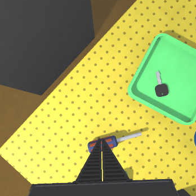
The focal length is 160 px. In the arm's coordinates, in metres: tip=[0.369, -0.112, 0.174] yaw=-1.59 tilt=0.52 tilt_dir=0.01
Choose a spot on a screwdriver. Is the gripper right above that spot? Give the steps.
Screwdriver: at (111, 141)
Spot straight below the gripper: (102, 124)
Offset right in the image: about 0.019 m
Offset up in the image: about -0.032 m
Image right, in the arm's axes = (cos(yaw), sin(yaw)) = (cos(-1.59), sin(-1.59)) = (-0.019, -1.000)
Image up, in the arm's axes = (-sin(yaw), cos(yaw)) = (1.000, -0.019)
Move = offset right * image right + offset up * image up = 0.019 * (-0.019, -1.000) + (-0.032) * (1.000, -0.019) = (-0.032, -0.018) m
Target = tip + move = (0.369, -0.112) + (-0.032, -0.018) = (0.337, -0.130) m
Distance to move = sqrt((-0.032)^2 + (-0.018)^2) = 0.037 m
Lined up (within 0.02 m)? 0.037 >= 0.02, so no
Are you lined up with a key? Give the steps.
Key: at (160, 87)
Spot straight below the gripper: (102, 124)
Offset right in the image: about 0.131 m
Offset up in the image: about 0.079 m
Image right, in the arm's axes = (cos(yaw), sin(yaw)) = (cos(-1.59), sin(-1.59)) = (-0.019, -1.000)
Image up, in the arm's axes = (-sin(yaw), cos(yaw)) = (1.000, -0.019)
Move = offset right * image right + offset up * image up = 0.131 * (-0.019, -1.000) + 0.079 * (1.000, -0.019) = (0.077, -0.133) m
Target = tip + move = (0.369, -0.112) + (0.077, -0.133) = (0.446, -0.245) m
Distance to move = sqrt(0.077^2 + (-0.133)^2) = 0.154 m
Lined up (within 0.02 m)? 0.154 >= 0.02, so no
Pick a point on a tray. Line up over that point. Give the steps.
Tray: at (179, 78)
Spot straight below the gripper: (102, 124)
Offset right in the image: about 0.174 m
Offset up in the image: about 0.099 m
Image right, in the arm's axes = (cos(yaw), sin(yaw)) = (cos(-1.59), sin(-1.59)) = (-0.019, -1.000)
Image up, in the arm's axes = (-sin(yaw), cos(yaw)) = (1.000, -0.019)
Move = offset right * image right + offset up * image up = 0.174 * (-0.019, -1.000) + 0.099 * (1.000, -0.019) = (0.096, -0.176) m
Target = tip + move = (0.369, -0.112) + (0.096, -0.176) = (0.465, -0.288) m
Distance to move = sqrt(0.096^2 + (-0.176)^2) = 0.200 m
Already lined up (within 0.02 m)? 0.200 >= 0.02, so no
